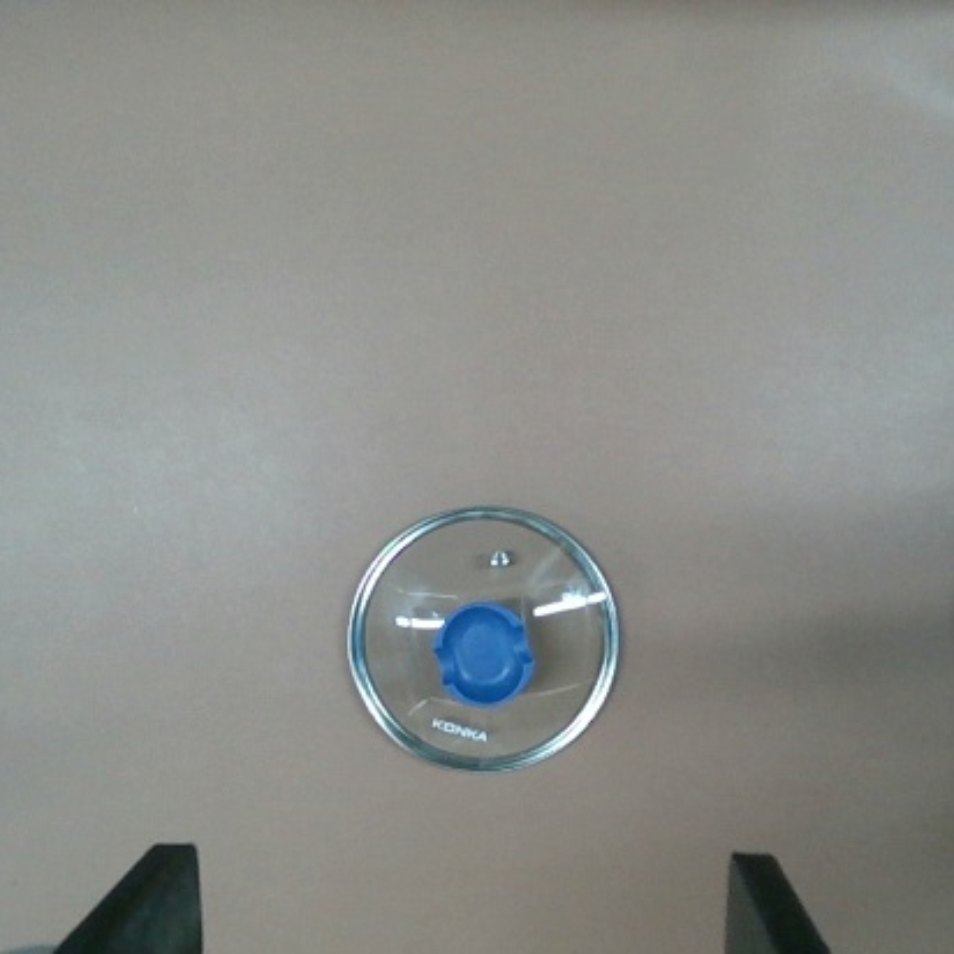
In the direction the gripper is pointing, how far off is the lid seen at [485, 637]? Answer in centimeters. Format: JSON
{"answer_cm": 36.4}

